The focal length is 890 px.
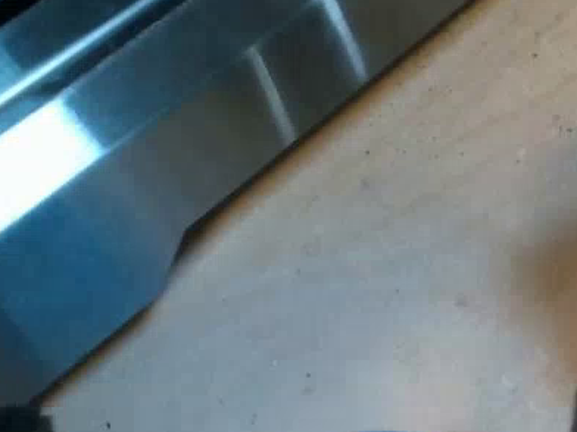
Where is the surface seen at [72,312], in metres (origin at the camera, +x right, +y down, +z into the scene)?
(-0.036, 0.016, 0.147)

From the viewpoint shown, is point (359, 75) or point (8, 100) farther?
point (359, 75)

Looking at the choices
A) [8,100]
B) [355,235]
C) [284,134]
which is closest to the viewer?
[8,100]

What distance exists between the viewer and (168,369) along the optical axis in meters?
0.172

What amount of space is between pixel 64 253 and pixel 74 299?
0.011 m

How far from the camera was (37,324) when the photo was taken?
0.143m

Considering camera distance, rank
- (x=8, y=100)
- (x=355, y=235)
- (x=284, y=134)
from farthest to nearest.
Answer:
(x=355, y=235)
(x=284, y=134)
(x=8, y=100)

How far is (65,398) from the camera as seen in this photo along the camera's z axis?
16.9 centimetres

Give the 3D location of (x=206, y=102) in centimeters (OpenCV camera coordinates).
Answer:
(-1.3, -1.8, 14.4)

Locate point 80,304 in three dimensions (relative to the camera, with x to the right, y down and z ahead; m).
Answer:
(-0.035, 0.015, 0.148)

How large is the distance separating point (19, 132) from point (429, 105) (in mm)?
100

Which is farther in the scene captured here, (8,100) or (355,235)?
(355,235)

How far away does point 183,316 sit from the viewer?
0.177 meters

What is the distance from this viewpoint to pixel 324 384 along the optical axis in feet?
0.560

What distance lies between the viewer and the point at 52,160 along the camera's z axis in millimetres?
132

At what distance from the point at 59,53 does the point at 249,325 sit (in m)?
0.066

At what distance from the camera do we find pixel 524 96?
20.2cm

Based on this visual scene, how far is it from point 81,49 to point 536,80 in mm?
110

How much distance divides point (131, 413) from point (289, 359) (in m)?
0.032

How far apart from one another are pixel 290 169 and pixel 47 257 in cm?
6.9

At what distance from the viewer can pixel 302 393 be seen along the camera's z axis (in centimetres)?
17.0

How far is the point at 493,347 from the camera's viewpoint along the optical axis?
174 mm
